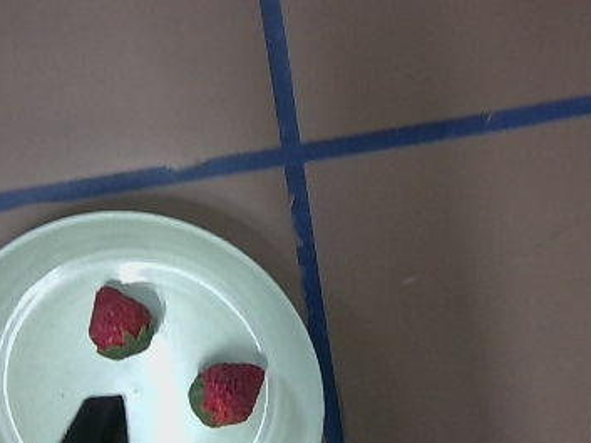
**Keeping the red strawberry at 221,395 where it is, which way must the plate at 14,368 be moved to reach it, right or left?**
Right

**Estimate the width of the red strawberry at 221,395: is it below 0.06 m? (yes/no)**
Yes

